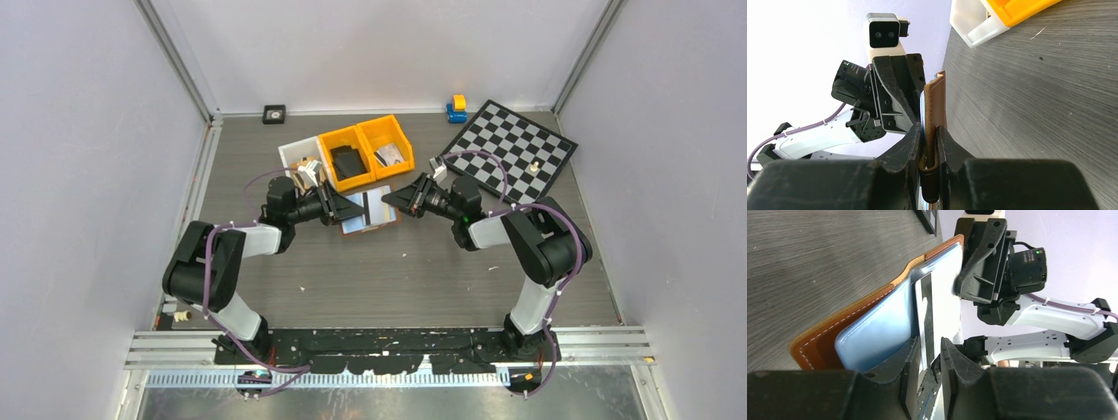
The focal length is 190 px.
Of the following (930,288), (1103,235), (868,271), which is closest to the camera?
(930,288)

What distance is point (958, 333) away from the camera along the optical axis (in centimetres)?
86.5

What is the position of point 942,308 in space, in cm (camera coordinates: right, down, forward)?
(0.8, -0.5, 15.8)

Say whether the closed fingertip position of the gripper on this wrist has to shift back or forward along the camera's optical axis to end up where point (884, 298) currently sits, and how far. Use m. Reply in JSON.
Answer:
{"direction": "back", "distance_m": 0.046}

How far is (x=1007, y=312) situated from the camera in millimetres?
356

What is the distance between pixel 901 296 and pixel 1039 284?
0.277 metres

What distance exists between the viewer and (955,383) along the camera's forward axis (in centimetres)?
6.6

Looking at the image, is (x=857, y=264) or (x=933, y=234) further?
(x=933, y=234)

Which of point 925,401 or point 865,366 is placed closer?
point 865,366

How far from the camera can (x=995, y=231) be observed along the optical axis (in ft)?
0.708

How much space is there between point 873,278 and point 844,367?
0.228m

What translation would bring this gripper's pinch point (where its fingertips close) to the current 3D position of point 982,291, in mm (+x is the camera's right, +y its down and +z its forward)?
(63, -47, 76)

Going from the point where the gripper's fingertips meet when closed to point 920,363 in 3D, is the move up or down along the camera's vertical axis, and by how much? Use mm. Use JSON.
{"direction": "down", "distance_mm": 19}

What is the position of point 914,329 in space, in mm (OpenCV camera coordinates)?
(-12, 10, 136)

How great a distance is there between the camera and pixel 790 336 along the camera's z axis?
172 millimetres

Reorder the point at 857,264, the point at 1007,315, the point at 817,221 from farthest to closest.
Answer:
the point at 1007,315
the point at 857,264
the point at 817,221

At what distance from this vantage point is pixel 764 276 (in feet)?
0.510

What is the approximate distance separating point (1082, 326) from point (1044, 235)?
1.331 ft

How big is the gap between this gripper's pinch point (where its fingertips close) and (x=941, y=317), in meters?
0.022

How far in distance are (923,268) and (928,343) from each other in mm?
59

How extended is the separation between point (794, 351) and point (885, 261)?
0.916ft

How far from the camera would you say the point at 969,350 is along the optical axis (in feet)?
1.782

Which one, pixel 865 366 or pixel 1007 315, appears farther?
pixel 1007 315

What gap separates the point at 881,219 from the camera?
0.323 m

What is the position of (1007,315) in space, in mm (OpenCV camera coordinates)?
(145, 1, 362)

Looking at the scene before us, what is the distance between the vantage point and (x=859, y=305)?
9.1 centimetres

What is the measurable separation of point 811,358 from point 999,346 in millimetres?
491
